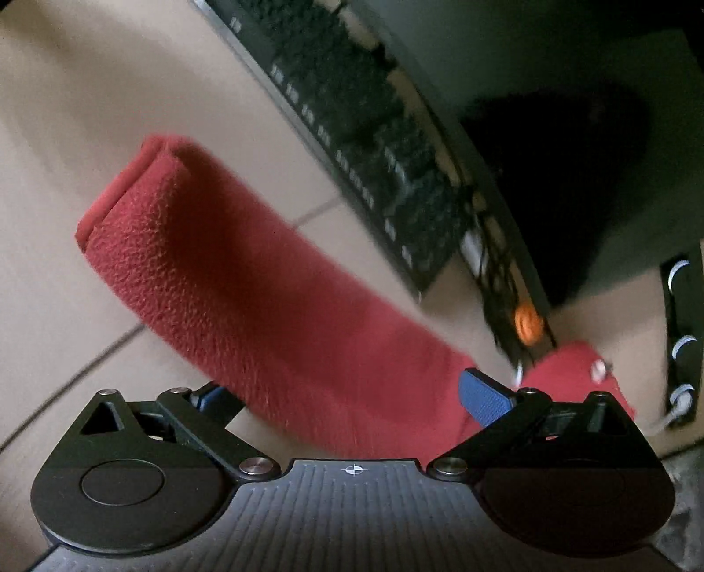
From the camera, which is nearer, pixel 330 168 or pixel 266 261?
pixel 266 261

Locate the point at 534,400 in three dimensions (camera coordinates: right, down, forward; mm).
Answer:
(57, 33, 88)

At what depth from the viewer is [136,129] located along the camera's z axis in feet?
0.497

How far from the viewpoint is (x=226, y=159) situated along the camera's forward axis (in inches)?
7.75

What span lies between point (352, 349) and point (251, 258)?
0.290ft

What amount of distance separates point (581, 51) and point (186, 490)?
1.171ft

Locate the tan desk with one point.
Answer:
[66,185]

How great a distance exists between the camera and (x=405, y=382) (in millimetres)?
244

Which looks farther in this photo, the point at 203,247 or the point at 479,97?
the point at 479,97

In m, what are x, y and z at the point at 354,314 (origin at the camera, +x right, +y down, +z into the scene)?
(0.004, 0.015, 0.229)

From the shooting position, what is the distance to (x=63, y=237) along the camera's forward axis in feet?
0.362

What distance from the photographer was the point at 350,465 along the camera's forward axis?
2.49 inches

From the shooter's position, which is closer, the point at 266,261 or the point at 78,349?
the point at 78,349

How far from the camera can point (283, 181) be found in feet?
0.755

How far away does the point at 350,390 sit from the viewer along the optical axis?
0.690ft

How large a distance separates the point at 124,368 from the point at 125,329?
1.8cm

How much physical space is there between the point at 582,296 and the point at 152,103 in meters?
0.407

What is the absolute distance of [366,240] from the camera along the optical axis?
0.280 metres
